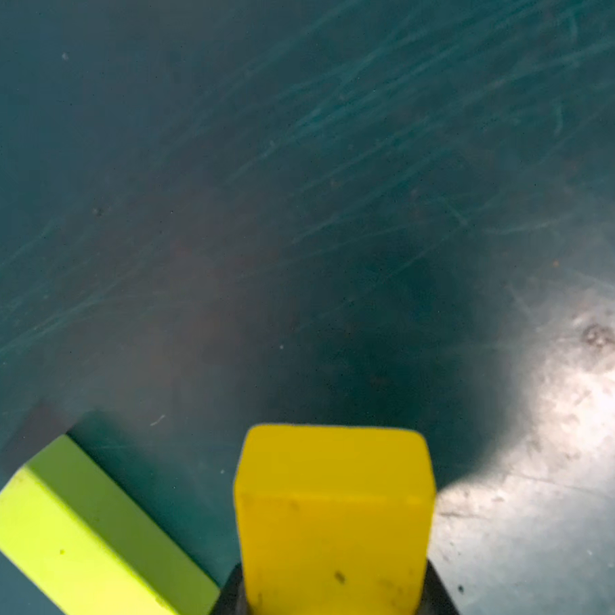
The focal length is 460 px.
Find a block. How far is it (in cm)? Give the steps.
Position in the image: (61, 521)
Opposite edges: (57, 605), (146, 515)
Span in the image = sqrt((146 - 57)^2 + (605 - 515)^2) = 127 px
True span ≈ 3.2 cm
Depth = focal length * true span / span in the image = 460 * 3.2 / 127 = 11.6 cm
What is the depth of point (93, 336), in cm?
11.4
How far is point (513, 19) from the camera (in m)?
0.08
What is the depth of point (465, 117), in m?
0.08
